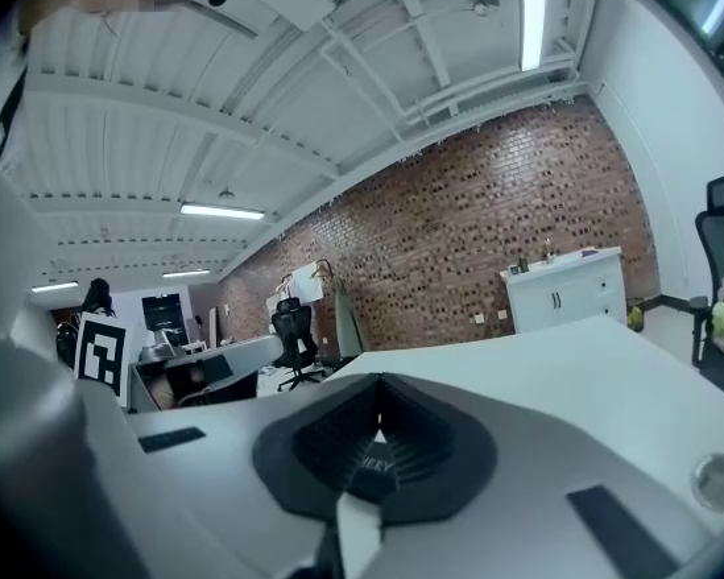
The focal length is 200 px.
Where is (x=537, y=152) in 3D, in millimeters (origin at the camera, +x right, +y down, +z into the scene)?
(1747, -1367, 1303)

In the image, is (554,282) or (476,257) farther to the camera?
(476,257)

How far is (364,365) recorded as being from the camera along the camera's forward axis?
641mm

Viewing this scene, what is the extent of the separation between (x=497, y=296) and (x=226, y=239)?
515.1cm

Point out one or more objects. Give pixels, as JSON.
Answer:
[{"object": "case", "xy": [375, 466]}]

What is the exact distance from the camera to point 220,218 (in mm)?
3100

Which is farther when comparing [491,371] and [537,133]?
[537,133]

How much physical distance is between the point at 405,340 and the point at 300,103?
287.1 cm

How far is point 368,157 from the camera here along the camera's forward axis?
2431 millimetres

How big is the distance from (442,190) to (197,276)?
6814 mm

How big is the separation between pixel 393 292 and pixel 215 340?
6621 millimetres

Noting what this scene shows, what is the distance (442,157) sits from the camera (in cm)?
186.1

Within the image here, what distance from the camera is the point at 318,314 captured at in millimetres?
3172

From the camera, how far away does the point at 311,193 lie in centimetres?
300.7

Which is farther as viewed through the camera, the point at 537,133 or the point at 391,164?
the point at 391,164

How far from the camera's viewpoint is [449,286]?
80.80 inches

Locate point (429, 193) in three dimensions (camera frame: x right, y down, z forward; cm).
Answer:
(74.8, -108.2, 201.5)

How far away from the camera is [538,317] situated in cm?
124.2
